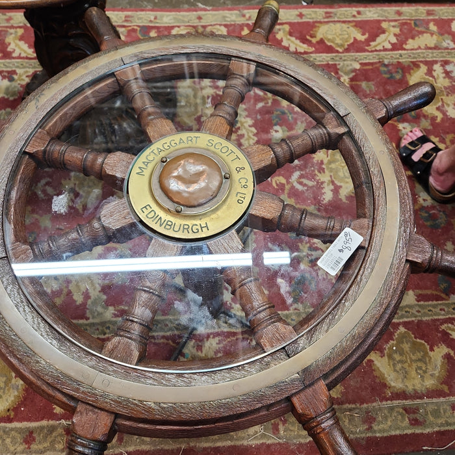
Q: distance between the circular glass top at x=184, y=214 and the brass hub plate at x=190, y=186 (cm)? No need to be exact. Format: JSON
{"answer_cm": 5}
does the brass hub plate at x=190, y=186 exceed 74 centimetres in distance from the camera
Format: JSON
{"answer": true}
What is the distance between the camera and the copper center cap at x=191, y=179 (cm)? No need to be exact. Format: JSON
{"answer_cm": 108}
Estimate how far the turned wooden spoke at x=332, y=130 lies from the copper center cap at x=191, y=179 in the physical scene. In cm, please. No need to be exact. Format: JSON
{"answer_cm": 26}
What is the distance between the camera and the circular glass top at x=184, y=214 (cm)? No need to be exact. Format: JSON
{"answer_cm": 107}
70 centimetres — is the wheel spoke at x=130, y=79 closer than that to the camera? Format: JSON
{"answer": false}
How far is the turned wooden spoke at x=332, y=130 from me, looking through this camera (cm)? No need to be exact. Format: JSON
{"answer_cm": 115}
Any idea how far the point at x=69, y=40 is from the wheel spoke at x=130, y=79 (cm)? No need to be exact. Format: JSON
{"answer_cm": 41}
